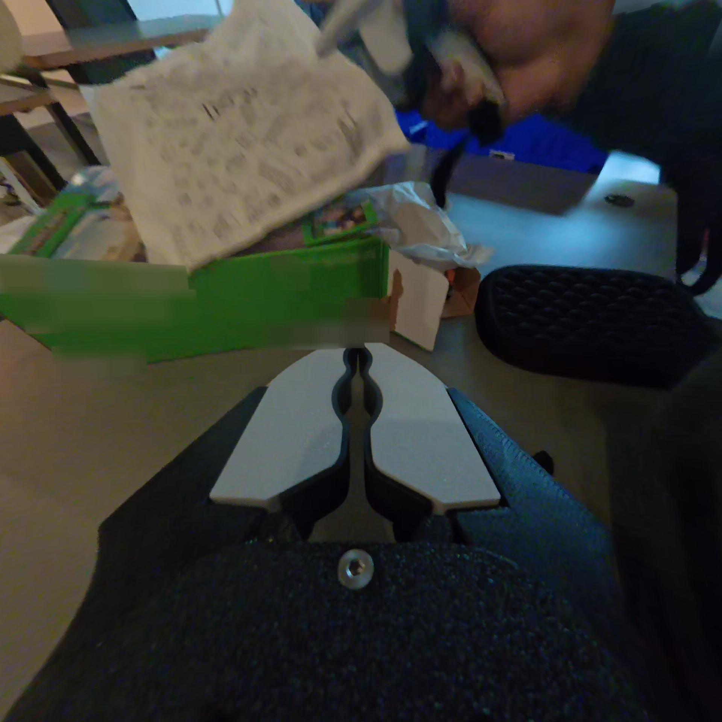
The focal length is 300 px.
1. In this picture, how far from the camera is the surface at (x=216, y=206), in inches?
I'd say 7.9 in.
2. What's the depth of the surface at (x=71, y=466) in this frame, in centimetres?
Its depth is about 21.0 cm.
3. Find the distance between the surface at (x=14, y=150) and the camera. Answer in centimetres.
About 111.4 cm from the camera.
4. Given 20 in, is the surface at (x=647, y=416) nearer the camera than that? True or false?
true
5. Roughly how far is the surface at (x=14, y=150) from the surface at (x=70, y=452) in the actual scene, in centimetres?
Just about 162.5 cm.
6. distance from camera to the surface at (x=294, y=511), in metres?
Roughly 0.066 m.
